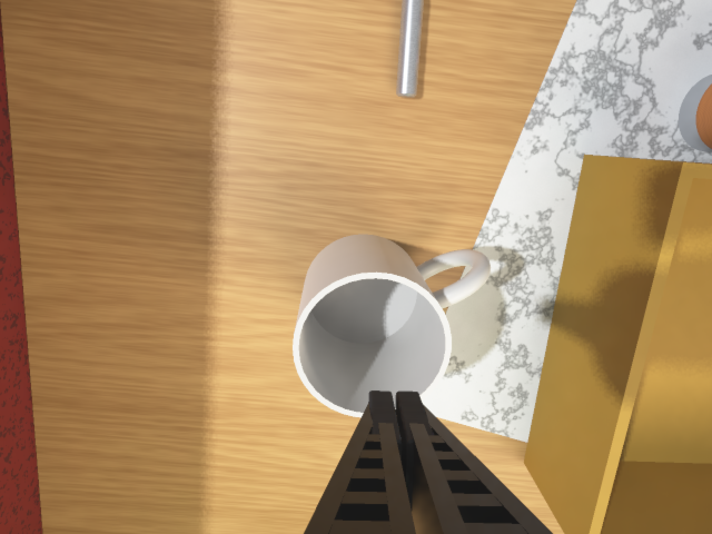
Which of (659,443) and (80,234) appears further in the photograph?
(659,443)

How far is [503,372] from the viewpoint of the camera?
339 millimetres

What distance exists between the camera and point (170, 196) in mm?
295

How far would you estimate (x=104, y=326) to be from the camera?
317mm

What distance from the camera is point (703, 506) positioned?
32.0 cm

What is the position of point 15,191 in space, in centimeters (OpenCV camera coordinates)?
(-21.3, -4.7, 29.1)

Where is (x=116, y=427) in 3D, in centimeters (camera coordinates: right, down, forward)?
(-17.4, 11.7, 33.8)

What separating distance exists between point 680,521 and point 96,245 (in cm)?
42.1

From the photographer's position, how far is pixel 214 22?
0.269 meters

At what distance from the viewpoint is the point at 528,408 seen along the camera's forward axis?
34.8cm

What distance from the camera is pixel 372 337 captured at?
32.3cm

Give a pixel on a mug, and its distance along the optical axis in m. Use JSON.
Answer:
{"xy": [376, 320], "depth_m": 0.320}

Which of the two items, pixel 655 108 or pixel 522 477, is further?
pixel 522 477

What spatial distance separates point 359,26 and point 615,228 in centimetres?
18.7

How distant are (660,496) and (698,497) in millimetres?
28

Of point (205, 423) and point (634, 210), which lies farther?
point (205, 423)

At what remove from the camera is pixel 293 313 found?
32.0cm

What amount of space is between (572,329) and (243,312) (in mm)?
217
